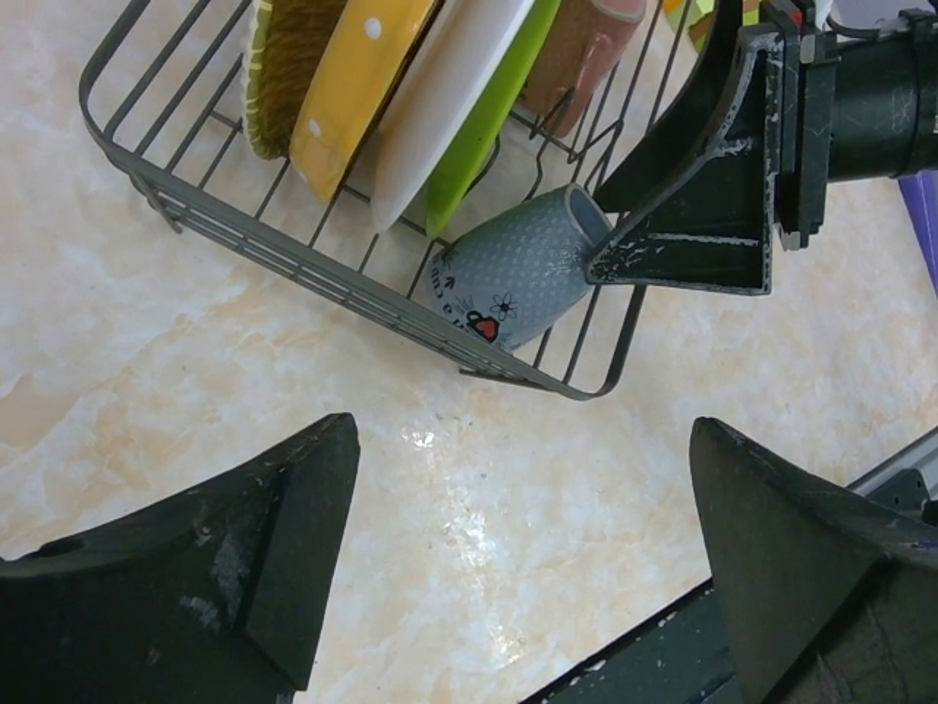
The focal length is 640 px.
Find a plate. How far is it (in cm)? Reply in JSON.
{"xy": [377, 37], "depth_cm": 22.2}
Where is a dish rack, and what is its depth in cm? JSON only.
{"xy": [173, 77], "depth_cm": 34.5}
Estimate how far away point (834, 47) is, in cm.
21.9
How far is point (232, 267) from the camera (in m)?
0.341
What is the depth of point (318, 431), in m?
0.127
